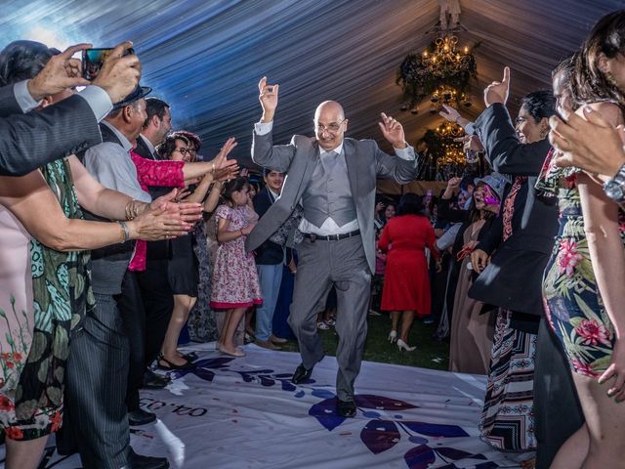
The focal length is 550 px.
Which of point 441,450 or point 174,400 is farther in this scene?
point 174,400

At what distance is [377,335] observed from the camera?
6.18 meters

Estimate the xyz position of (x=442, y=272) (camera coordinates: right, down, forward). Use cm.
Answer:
(159, 46, 668)

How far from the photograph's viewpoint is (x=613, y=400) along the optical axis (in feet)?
4.19

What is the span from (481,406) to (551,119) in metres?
2.40

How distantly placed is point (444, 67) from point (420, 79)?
38 cm

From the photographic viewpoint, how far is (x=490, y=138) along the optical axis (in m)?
2.13

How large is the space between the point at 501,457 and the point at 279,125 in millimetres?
6318

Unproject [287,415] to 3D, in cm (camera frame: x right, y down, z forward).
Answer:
(-14, 99, 299)

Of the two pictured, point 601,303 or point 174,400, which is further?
point 174,400

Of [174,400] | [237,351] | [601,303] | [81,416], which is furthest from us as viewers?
[237,351]

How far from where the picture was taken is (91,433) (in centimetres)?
188

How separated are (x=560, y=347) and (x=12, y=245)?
1523mm

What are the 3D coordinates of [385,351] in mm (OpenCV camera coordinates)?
(704, 1129, 5297)

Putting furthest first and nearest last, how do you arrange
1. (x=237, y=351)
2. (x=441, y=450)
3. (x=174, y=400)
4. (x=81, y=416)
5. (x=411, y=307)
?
(x=411, y=307) > (x=237, y=351) > (x=174, y=400) > (x=441, y=450) > (x=81, y=416)

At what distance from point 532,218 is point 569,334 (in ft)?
2.88

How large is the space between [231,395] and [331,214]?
126 cm

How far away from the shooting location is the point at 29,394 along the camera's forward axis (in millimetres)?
1432

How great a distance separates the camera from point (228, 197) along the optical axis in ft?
15.6

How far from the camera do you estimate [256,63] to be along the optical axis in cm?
570

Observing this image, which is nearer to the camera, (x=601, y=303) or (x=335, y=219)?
(x=601, y=303)

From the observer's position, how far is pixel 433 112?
1109 cm

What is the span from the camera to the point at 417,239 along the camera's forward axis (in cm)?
559
